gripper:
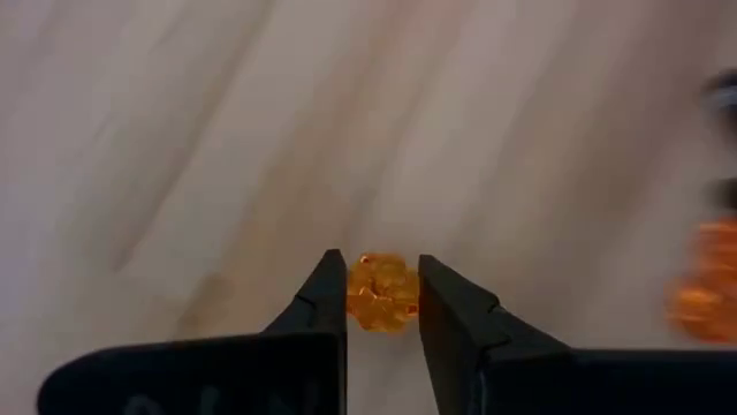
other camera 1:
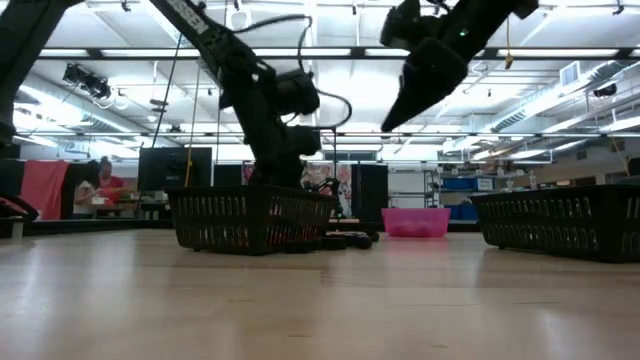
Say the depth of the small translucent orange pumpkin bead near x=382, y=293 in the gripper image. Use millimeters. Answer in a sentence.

The small translucent orange pumpkin bead near x=382, y=293 in the gripper image has a depth from the camera of 102 millimeters.

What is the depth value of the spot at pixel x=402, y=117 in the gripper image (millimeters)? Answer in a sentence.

The scene depth at the spot at pixel x=402, y=117 in the gripper image is 120 millimeters.

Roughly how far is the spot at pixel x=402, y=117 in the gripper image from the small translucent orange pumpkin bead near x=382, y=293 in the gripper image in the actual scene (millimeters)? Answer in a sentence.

Measured point to point, the spot at pixel x=402, y=117 in the gripper image and the small translucent orange pumpkin bead near x=382, y=293 in the gripper image are 56 millimeters apart.

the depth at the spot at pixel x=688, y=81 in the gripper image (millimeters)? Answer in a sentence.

Along the camera's viewing axis, the spot at pixel x=688, y=81 in the gripper image is 132 millimeters out.

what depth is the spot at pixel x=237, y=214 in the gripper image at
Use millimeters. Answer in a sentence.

The spot at pixel x=237, y=214 in the gripper image has a depth from the camera of 114 millimeters.

